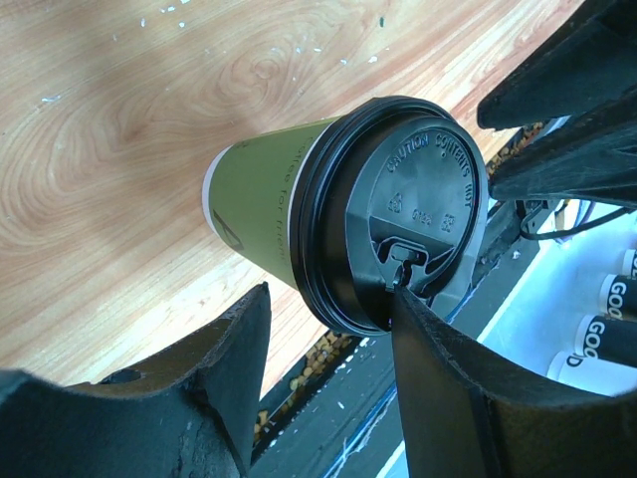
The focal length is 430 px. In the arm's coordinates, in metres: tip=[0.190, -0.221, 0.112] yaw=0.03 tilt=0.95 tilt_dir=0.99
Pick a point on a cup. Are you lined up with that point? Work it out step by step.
Cup: pixel (345, 198)
Where the gripper would land, going straight down: (330, 293)
Error right in the image ≈ -0.007 m, after correcting for the viewing angle (in raw pixels, the point is right of the landing spot)
Error up in the image ≈ 0.034 m
Image right, in the arm's axes = (cos(yaw), sin(yaw)) = (cos(0.03), sin(0.03)) = (1.000, 0.030)
Image up, in the arm's axes = (-sin(yaw), cos(yaw)) = (-0.030, 1.000)
Move = error right * image right + error up * image up = -0.007 * (1.000, 0.030) + 0.034 * (-0.030, 1.000) = (-0.008, 0.034) m
Target = tip + move = (0.190, -0.221) + (-0.008, 0.034) = (0.182, -0.187) m
Length of the move = sqrt((-0.008)^2 + 0.034^2) = 0.035 m
Lined up (within 0.02 m)? 0.035 >= 0.02, so no
